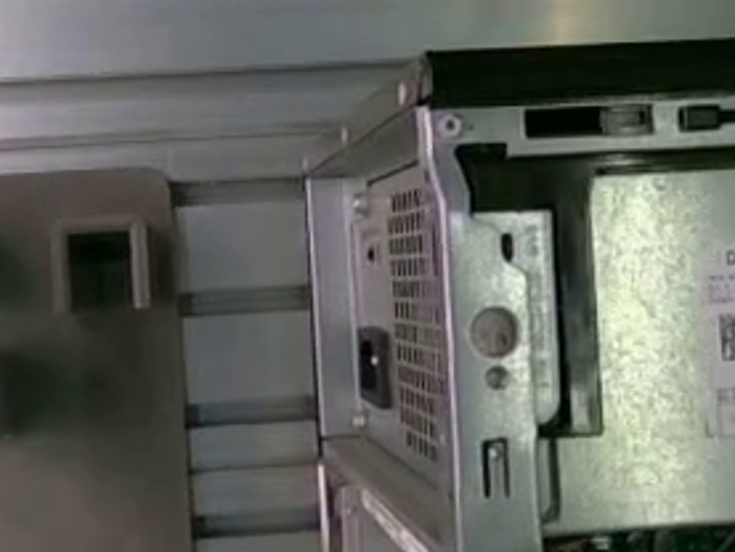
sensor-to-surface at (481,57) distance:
216 millimeters
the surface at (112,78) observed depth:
367 millimeters
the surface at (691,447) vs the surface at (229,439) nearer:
the surface at (691,447)
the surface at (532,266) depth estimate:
218 millimeters
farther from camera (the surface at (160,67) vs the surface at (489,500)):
the surface at (160,67)
